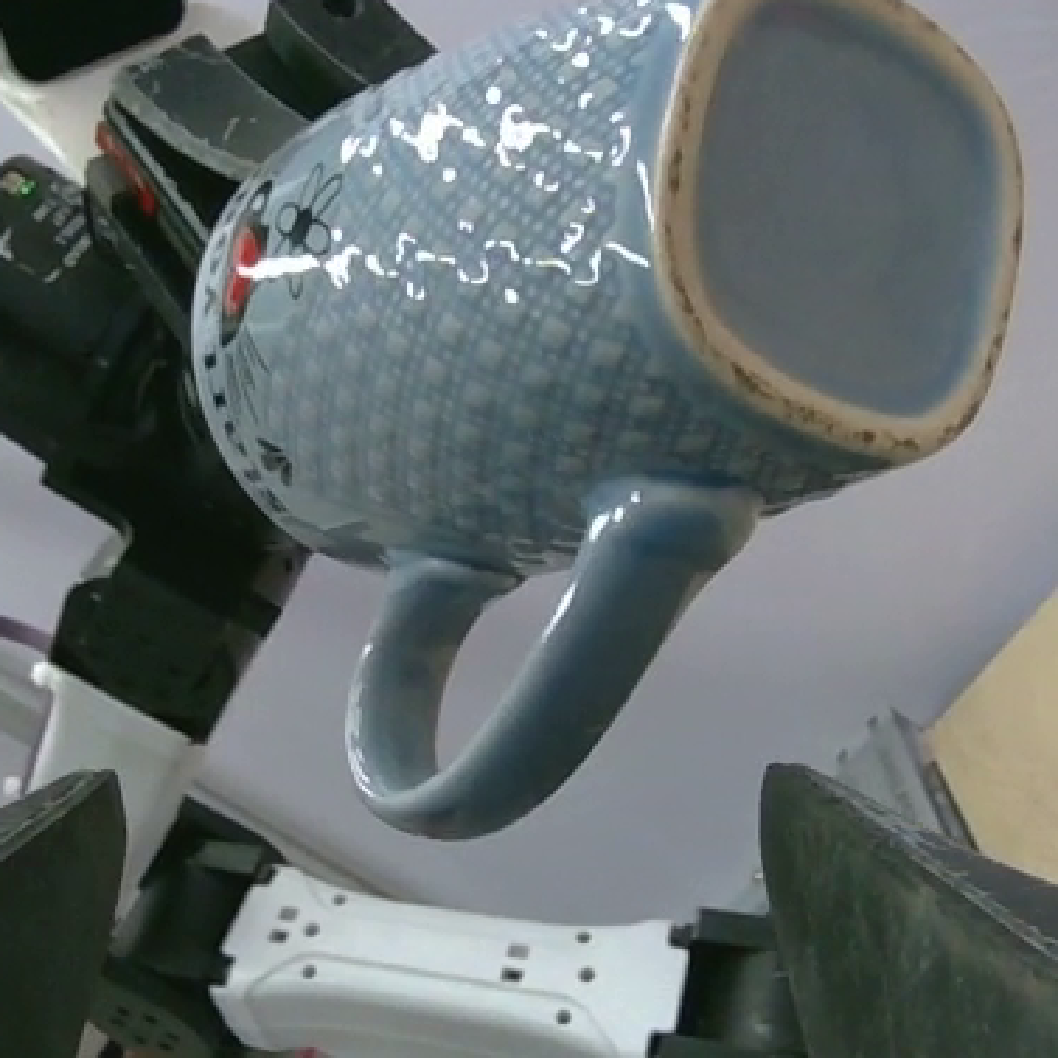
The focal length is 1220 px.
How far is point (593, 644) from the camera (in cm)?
11.7
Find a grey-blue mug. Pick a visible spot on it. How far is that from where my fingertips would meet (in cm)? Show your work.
Where the fingertips would meet: pixel (431, 780), depth ~ 14.6 cm
Grey-blue mug: pixel (607, 282), depth ~ 10.2 cm
Forward = object depth - fingertip depth = 10.2 - 14.6 = -4.4 cm
Right of the fingertips ~ 1.5 cm
Down from the fingertips ~ -5.2 cm
Distance = sqrt(forward**2 + right**2 + down**2) = sqrt((-4.4)**2 + 1.5**2 + (-5.2)**2) = 7.0 cm
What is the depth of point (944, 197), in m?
0.11
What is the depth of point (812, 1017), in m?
0.12
